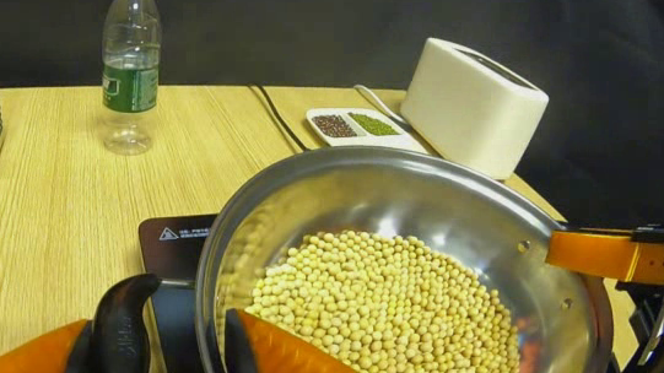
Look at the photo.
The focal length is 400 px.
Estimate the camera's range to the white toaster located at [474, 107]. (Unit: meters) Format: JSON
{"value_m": 0.514}

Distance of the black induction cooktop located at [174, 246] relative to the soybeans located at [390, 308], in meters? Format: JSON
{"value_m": 0.151}

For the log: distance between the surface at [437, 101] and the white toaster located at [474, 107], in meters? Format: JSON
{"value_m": 0.074}

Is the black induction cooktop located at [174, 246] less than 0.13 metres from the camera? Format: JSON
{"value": false}

